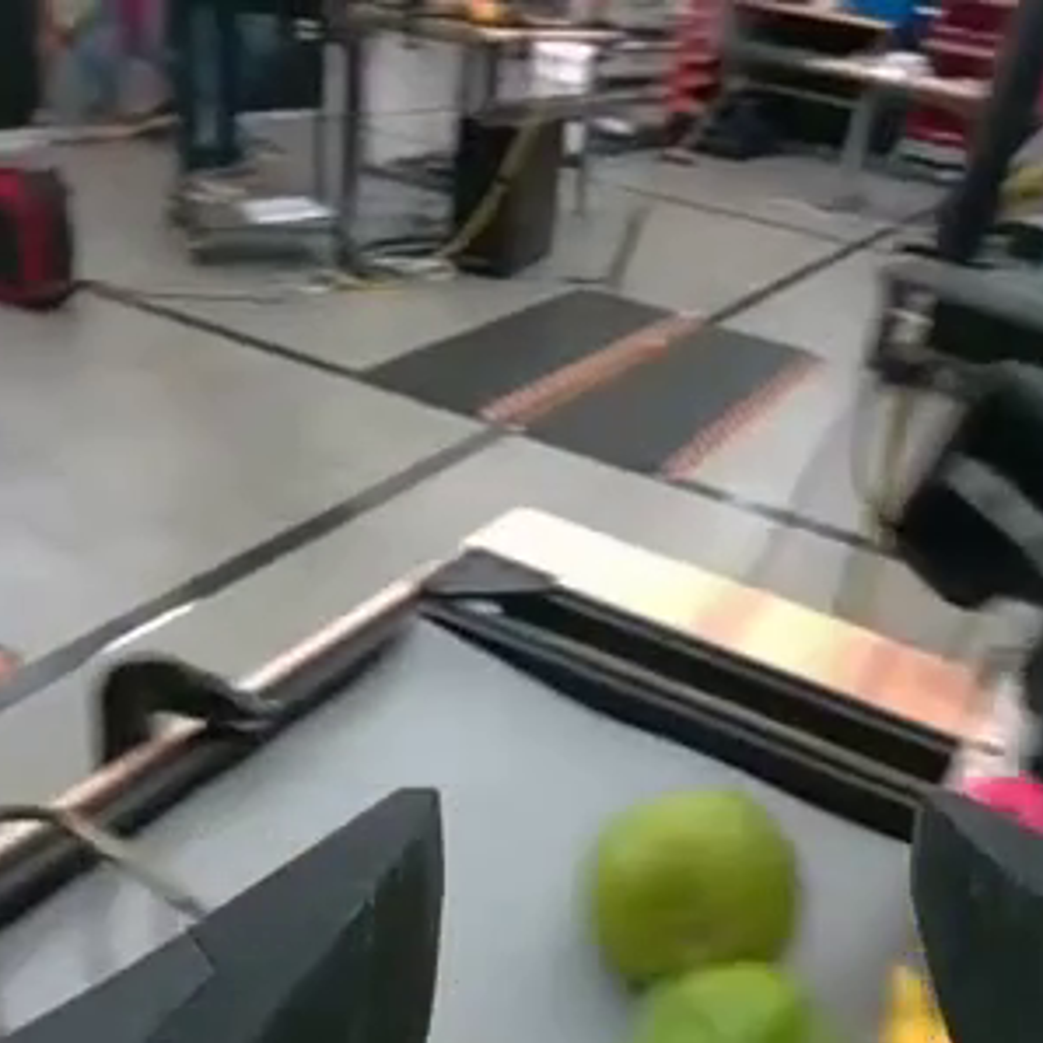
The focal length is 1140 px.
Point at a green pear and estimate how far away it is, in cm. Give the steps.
Position in the image: (694, 887)
Edges: (588, 904), (797, 861)
Size in pixels = √((797 - 588)² + (904 - 861)²) = 213 px
Physical size ≈ 7.6 cm
Distance from the camera = focal length · physical size / size in pixels = 1140 · 7.6 / 213 = 40.7 cm
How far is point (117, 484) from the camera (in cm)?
245.8
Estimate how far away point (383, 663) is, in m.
0.575
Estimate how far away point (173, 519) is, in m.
2.352
